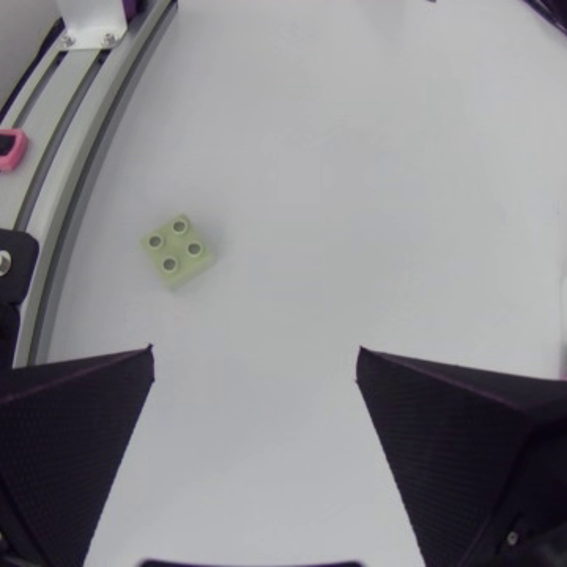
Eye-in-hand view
In terms of distance to the camera, between the loose brick and the tabletop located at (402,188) the larger belongs to the tabletop.
The width across the loose brick works out to 0.030 meters.
